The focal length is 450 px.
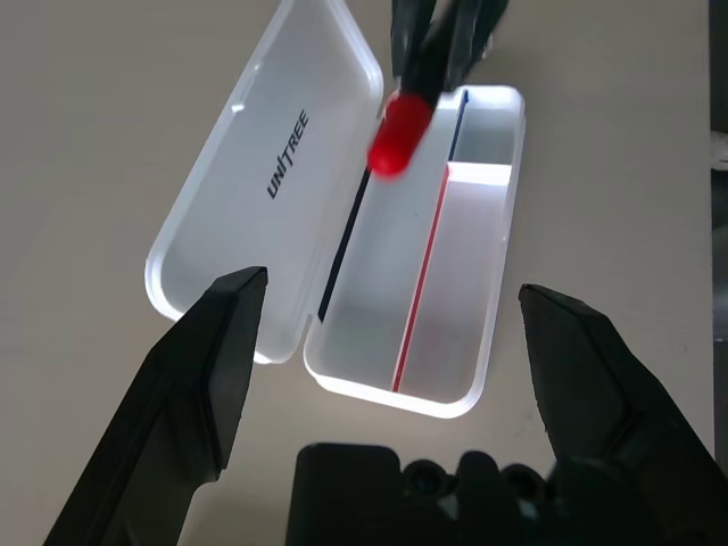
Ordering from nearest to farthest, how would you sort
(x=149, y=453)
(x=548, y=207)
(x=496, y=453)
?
1. (x=149, y=453)
2. (x=496, y=453)
3. (x=548, y=207)

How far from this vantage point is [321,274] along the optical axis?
0.244m

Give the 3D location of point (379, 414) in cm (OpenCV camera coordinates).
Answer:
(0.8, 6.6, 21.4)

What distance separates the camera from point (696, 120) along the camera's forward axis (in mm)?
249

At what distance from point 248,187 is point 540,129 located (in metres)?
0.183

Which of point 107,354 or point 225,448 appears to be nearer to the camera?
point 225,448

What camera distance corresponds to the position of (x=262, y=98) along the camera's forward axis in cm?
20.1

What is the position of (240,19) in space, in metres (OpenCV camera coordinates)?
(-0.117, -0.244, 0.428)

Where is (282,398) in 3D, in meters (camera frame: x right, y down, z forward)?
(-0.041, 0.064, 0.231)

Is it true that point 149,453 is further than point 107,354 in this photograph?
No

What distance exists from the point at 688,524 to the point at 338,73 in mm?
254

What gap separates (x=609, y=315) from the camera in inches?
8.25

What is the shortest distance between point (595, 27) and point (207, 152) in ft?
0.912

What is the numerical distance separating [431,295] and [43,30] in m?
0.589

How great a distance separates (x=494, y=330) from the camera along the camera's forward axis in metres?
0.221

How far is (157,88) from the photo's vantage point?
1.334ft

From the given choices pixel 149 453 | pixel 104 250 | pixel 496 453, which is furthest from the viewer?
pixel 104 250

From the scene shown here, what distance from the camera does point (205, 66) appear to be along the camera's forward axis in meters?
0.404

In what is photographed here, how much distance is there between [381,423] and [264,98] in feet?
0.522

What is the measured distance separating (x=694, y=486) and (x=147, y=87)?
47.2cm

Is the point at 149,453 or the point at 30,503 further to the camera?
the point at 30,503

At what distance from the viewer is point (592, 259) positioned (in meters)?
0.226

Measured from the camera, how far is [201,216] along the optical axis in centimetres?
17.7
